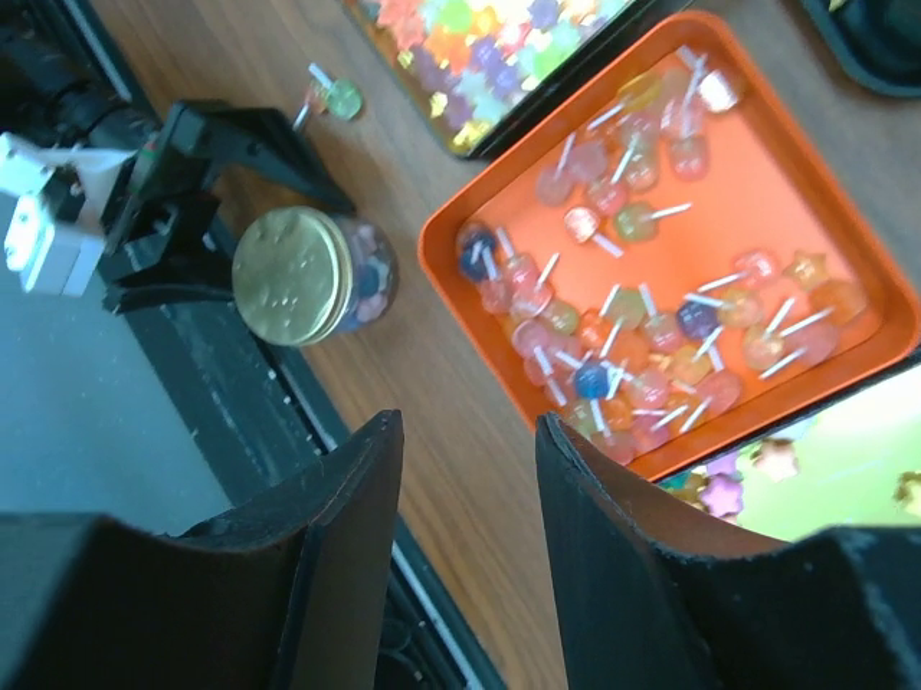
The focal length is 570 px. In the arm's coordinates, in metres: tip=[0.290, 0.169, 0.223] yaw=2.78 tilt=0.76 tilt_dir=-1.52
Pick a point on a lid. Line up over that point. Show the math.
Lid: at (292, 259)
Going straight down, the gripper lands at: (593, 323)
Offset right in the picture: about -0.169 m
Offset up in the picture: about 0.038 m
Picture right, in the arm's axes = (cos(yaw), sin(yaw)) = (cos(2.78), sin(2.78)) = (-0.935, 0.354)
Picture up, in the arm's axes = (-sin(yaw), cos(yaw)) = (-0.354, -0.935)
Move = offset right * picture right + offset up * picture up = -0.169 * (-0.935, 0.354) + 0.038 * (-0.354, -0.935) = (0.145, -0.095) m
Target = tip + move = (0.290, 0.169) + (0.145, -0.095) = (0.435, 0.074) m
Distance to move = sqrt(0.145^2 + (-0.095)^2) = 0.173 m
Lined up already (within 0.02 m)? 0.173 >= 0.02, so no
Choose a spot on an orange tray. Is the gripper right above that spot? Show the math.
Orange tray: at (769, 193)
Going straight down, the gripper lands at: (593, 323)
Offset right in the picture: about 0.089 m
Offset up in the picture: about 0.073 m
Picture right, in the arm's axes = (cos(yaw), sin(yaw)) = (cos(2.78), sin(2.78)) = (-0.935, 0.354)
Picture up, in the arm's axes = (-sin(yaw), cos(yaw)) = (-0.354, -0.935)
Move = offset right * picture right + offset up * picture up = 0.089 * (-0.935, 0.354) + 0.073 * (-0.354, -0.935) = (-0.109, -0.037) m
Target = tip + move = (0.290, 0.169) + (-0.109, -0.037) = (0.181, 0.132) m
Distance to move = sqrt((-0.109)^2 + (-0.037)^2) = 0.115 m
Lined up (within 0.02 m)? 0.115 >= 0.02, so no
